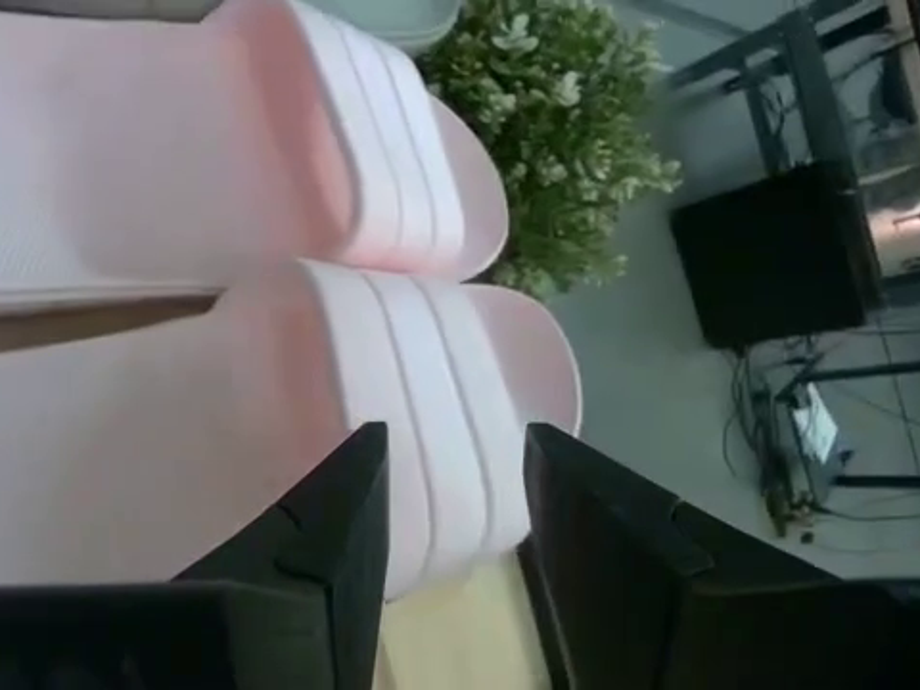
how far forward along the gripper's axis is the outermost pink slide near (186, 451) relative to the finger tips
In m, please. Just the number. 0.093
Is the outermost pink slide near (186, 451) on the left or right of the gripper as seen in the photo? left
